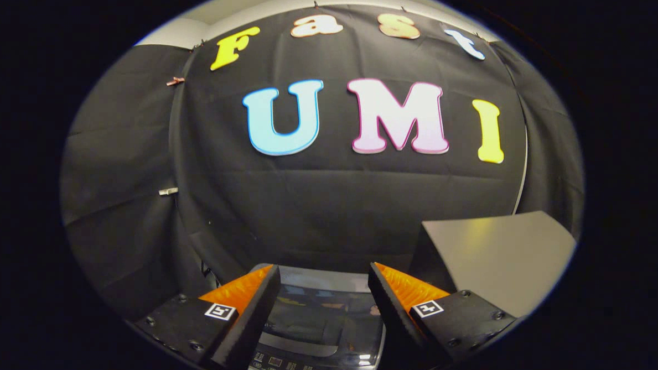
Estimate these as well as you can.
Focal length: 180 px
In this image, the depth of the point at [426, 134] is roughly 0.53 meters.
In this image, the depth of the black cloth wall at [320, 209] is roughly 0.66 meters.
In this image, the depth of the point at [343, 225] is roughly 0.66 meters.
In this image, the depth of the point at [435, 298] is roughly 0.07 meters.
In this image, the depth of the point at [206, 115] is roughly 0.63 meters.
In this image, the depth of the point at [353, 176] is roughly 0.61 meters.
